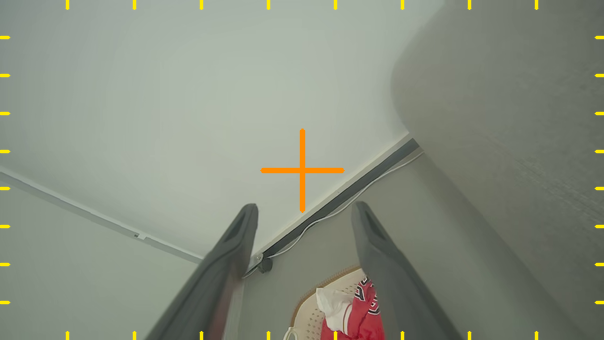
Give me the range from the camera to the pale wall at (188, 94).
around 58.9 cm
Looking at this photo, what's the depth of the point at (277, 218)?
around 89.3 cm
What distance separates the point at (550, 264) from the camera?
around 18.5 cm
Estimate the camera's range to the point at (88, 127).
around 61.7 cm
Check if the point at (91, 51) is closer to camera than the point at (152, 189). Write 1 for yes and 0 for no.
1
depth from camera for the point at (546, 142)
around 16.6 cm
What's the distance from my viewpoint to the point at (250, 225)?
around 9.6 cm
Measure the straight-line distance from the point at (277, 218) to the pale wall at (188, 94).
around 52.2 cm
